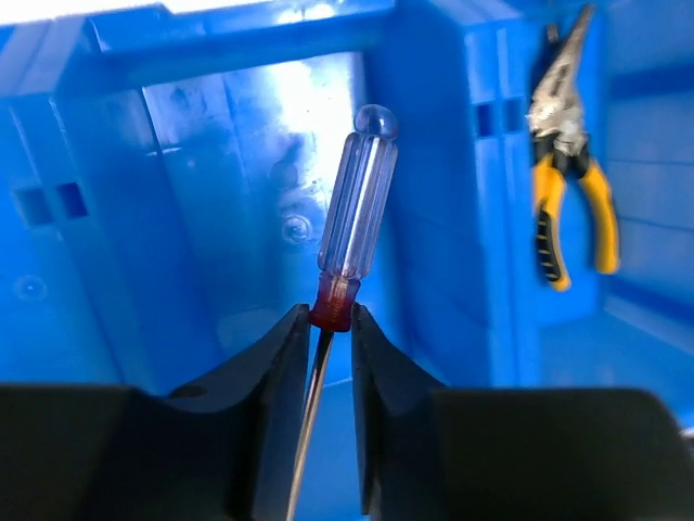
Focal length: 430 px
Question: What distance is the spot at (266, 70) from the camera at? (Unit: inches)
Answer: 9.1 in

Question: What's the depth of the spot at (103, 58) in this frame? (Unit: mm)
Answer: 172 mm

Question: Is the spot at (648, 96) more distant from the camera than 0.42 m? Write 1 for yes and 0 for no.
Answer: 0

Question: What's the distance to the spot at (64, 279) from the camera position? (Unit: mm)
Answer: 138 mm

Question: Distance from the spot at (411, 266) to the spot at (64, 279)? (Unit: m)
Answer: 0.180 m

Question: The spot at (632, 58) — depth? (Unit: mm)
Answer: 248 mm

